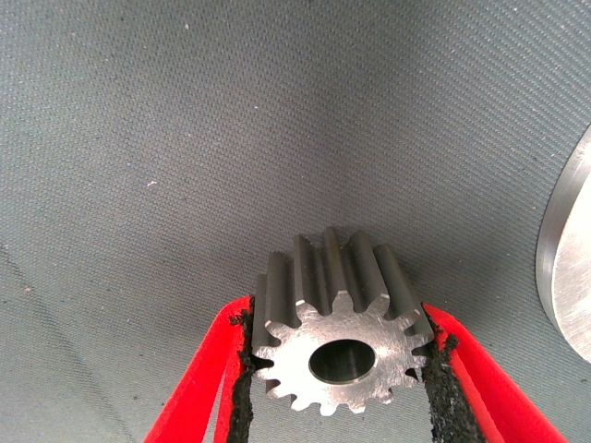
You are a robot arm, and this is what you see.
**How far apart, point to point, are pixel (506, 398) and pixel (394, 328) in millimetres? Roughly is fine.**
23

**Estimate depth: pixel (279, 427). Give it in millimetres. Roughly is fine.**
136

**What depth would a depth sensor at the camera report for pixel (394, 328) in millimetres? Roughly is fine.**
76

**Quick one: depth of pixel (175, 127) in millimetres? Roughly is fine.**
76

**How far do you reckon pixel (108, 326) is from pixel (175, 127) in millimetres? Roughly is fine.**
65

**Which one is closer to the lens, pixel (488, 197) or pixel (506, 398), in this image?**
pixel (506, 398)

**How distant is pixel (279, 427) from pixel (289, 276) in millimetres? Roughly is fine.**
82

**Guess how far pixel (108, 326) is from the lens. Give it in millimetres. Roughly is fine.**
104

